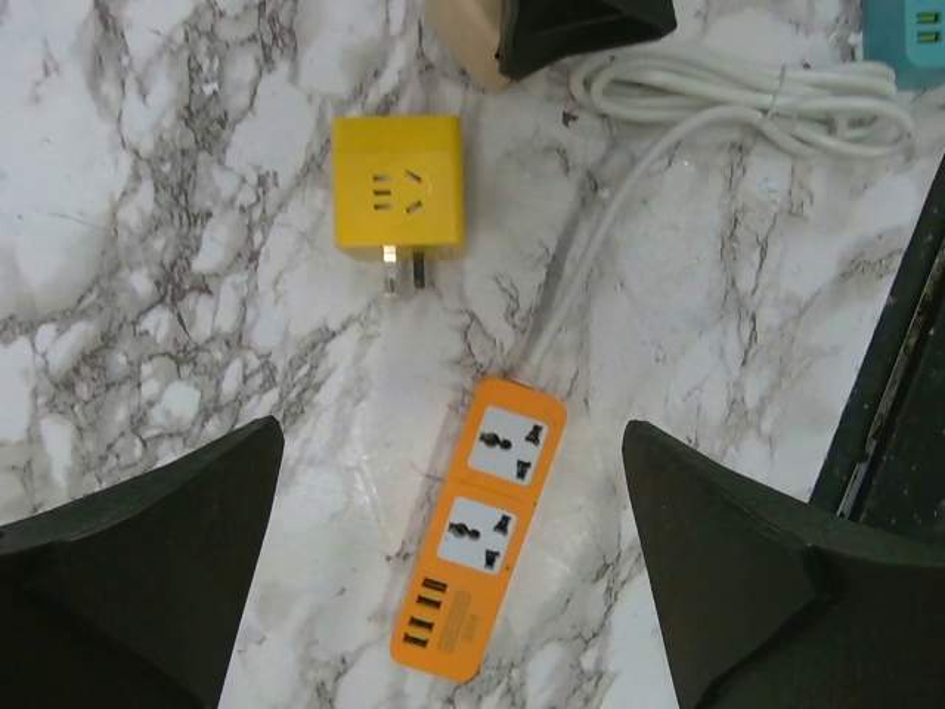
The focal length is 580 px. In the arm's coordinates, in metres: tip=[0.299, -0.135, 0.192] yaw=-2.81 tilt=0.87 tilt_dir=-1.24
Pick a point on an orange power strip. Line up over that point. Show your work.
Orange power strip: at (513, 429)
Going straight down, the gripper lands at: (463, 394)
Error right in the picture ≈ 0.025 m
Error up in the picture ≈ -0.016 m
Picture right, in the arm's axes = (cos(yaw), sin(yaw)) = (cos(-2.81), sin(-2.81)) = (-0.946, -0.326)
Picture up, in the arm's axes = (-sin(yaw), cos(yaw)) = (0.326, -0.946)
Move = error right × picture right + error up × picture up = 0.025 × (-0.946, -0.326) + (-0.016) × (0.326, -0.946) = (-0.029, 0.007) m
Goal = tip + move = (0.299, -0.135) + (-0.029, 0.007) = (0.270, -0.128) m
Distance to move = √((-0.029)² + 0.007²) = 0.030 m
Already lined up (within 0.02 m)? 0.030 ≥ 0.02, so no
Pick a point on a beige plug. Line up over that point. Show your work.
Beige plug: at (467, 25)
Going straight down, the gripper lands at: (463, 394)
Error right in the picture ≈ 0.003 m
Error up in the picture ≈ 0.165 m
Picture right, in the arm's axes = (cos(yaw), sin(yaw)) = (cos(-2.81), sin(-2.81)) = (-0.946, -0.326)
Picture up, in the arm's axes = (-sin(yaw), cos(yaw)) = (0.326, -0.946)
Move = error right × picture right + error up × picture up = 0.003 × (-0.946, -0.326) + 0.165 × (0.326, -0.946) = (0.051, -0.157) m
Goal = tip + move = (0.299, -0.135) + (0.051, -0.157) = (0.350, -0.292) m
Distance to move = √(0.051² + (-0.157)²) = 0.165 m
Already lined up (within 0.02 m)? 0.165 ≥ 0.02, so no
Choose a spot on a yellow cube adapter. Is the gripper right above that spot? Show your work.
Yellow cube adapter: at (399, 163)
Going straight down, the gripper lands at: (463, 394)
Error right in the picture ≈ -0.028 m
Error up in the picture ≈ 0.108 m
Picture right, in the arm's axes = (cos(yaw), sin(yaw)) = (cos(-2.81), sin(-2.81)) = (-0.946, -0.326)
Picture up, in the arm's axes = (-sin(yaw), cos(yaw)) = (0.326, -0.946)
Move = error right × picture right + error up × picture up = -0.028 × (-0.946, -0.326) + 0.108 × (0.326, -0.946) = (0.062, -0.093) m
Goal = tip + move = (0.299, -0.135) + (0.062, -0.093) = (0.361, -0.228) m
Distance to move = √(0.062² + (-0.093)²) = 0.112 m
Lined up (within 0.02 m)? 0.112 ≥ 0.02, so no
